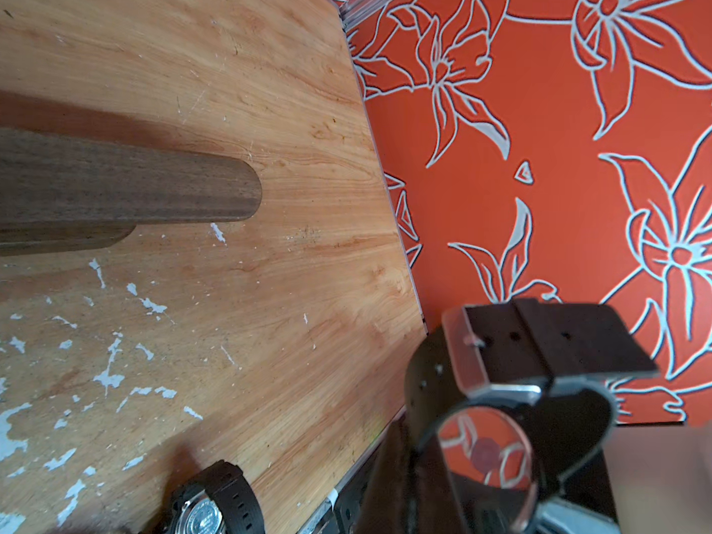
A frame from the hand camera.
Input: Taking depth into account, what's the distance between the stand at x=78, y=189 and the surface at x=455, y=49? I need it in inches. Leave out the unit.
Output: 26.2
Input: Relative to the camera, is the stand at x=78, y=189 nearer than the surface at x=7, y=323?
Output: Yes.
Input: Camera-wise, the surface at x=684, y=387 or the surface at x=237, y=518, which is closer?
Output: surface at x=237, y=518
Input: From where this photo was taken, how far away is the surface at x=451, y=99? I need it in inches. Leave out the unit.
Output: 25.9
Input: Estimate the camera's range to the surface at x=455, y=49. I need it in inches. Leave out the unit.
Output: 25.1
